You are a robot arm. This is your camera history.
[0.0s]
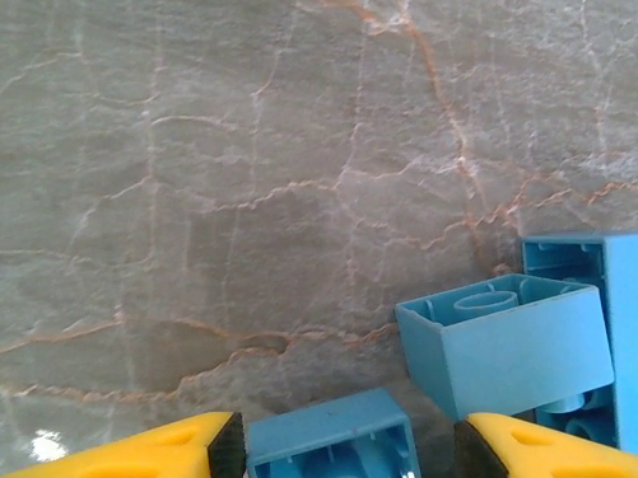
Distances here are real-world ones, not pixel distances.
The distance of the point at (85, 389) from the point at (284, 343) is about 4.4 cm.
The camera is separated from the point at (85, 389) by 11.0 cm.
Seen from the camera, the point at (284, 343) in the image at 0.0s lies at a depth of 11.5 cm.
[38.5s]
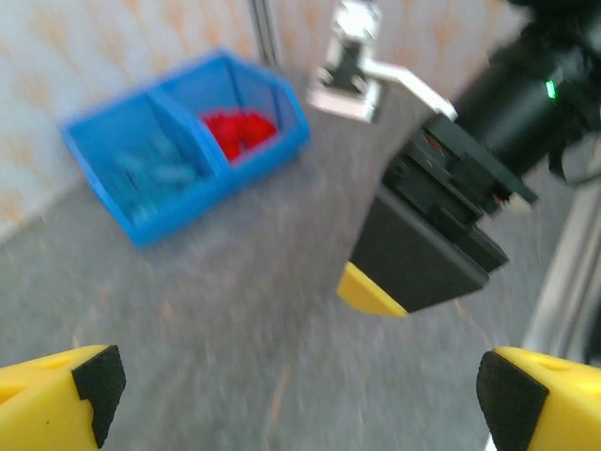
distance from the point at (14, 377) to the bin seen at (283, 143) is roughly 50.6 cm
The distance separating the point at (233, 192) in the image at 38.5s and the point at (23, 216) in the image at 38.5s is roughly 35.4 cm.
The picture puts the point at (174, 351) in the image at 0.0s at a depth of 11.2 cm.
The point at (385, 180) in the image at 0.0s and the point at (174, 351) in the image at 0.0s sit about 6.2 cm from each other.
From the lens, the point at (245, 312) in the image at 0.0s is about 11.4 cm away.
